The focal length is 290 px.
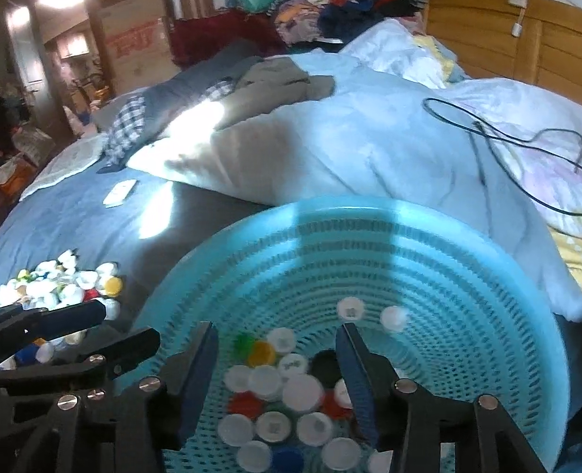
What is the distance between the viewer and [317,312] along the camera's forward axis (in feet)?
1.074

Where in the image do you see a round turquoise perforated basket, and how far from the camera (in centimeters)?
(375,211), 30.1 centimeters

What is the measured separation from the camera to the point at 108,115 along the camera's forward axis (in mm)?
811

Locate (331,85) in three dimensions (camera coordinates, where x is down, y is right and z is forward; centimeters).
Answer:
(-46.2, 12.7, 79.8)

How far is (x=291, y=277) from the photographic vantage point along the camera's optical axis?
12.97 inches

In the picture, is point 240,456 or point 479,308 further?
point 479,308

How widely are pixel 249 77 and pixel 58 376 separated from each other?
92.1 cm

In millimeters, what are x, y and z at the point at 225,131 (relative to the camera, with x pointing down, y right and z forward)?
(-263, -160, 678)

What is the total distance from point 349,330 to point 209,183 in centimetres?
53.0

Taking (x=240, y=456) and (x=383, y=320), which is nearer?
(x=240, y=456)

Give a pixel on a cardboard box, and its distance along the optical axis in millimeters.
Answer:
(134, 36), 1218 millimeters

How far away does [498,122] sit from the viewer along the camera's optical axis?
475 millimetres

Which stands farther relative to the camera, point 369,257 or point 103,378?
point 369,257

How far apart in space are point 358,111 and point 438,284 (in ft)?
1.330

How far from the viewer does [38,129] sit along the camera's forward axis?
1396 millimetres

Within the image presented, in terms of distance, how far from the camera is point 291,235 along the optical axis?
1.026ft

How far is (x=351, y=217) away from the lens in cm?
30.9

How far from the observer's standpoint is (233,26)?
50.84 inches

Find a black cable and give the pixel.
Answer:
(519, 145)
